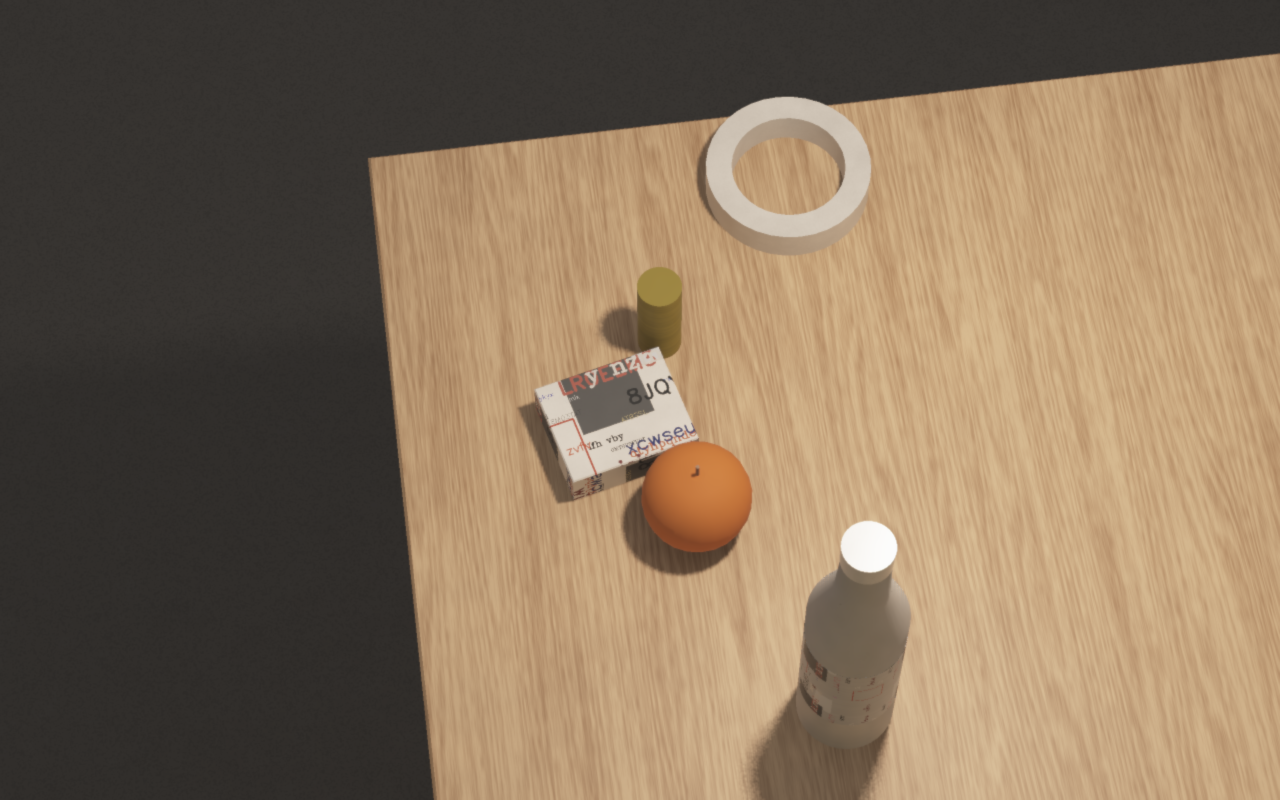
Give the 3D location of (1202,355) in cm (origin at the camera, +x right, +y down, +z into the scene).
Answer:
(36.7, -2.9, 185.6)

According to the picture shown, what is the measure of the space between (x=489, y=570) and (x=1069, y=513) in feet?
1.21

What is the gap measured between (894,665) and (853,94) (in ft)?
4.56

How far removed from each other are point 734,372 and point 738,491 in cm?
12.4

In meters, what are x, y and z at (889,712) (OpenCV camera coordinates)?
(0.150, 0.188, 1.716)

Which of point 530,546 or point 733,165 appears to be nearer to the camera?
point 530,546

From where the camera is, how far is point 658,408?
181.0cm

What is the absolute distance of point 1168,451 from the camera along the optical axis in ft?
5.99

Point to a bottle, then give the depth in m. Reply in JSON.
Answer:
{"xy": [854, 643], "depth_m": 1.600}

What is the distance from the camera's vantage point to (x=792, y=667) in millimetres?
1758

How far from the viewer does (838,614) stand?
5.219ft

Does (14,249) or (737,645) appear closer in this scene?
(737,645)

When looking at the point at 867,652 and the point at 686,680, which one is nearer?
the point at 867,652

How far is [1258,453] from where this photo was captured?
5.981 ft

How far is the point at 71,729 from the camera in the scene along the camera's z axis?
2629 millimetres

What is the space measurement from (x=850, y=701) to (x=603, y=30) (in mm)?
1445

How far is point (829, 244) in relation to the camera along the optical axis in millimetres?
1894

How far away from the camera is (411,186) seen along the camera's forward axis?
1.92m
